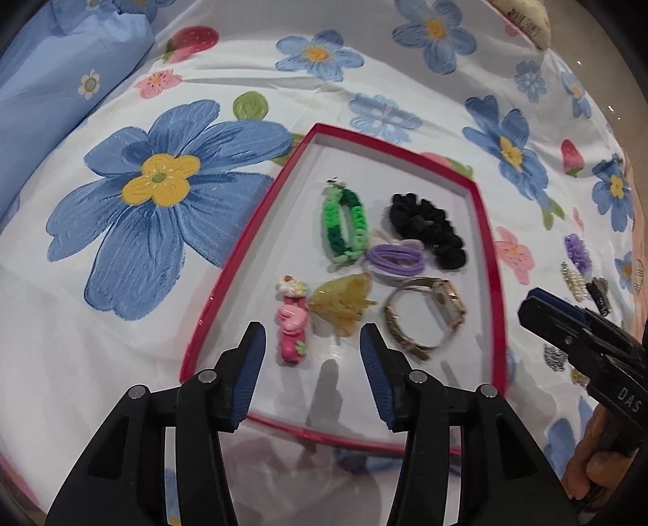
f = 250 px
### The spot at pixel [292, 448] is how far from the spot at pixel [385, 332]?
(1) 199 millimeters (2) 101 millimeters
2

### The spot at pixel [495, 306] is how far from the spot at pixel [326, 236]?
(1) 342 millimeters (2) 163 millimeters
2

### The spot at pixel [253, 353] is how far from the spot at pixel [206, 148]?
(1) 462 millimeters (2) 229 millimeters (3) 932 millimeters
2

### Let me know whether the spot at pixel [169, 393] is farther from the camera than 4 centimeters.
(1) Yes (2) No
1

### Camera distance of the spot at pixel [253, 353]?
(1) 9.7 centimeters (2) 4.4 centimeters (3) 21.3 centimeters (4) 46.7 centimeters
1

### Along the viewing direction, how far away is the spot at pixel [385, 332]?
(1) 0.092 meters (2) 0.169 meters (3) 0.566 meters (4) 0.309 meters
2

